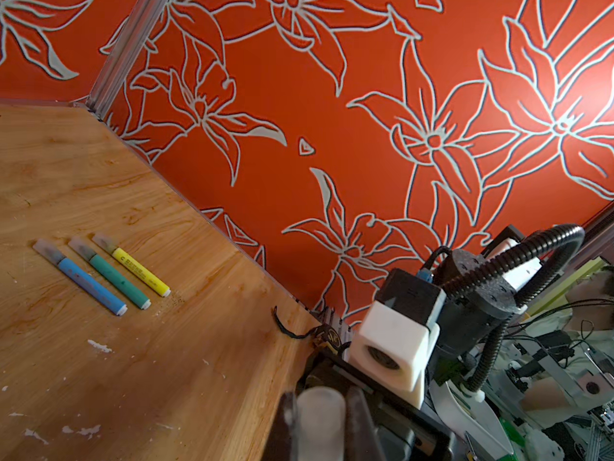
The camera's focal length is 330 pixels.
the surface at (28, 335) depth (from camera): 36 cm.
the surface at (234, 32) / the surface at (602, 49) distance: 73 cm.
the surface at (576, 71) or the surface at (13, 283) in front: The surface at (13, 283).
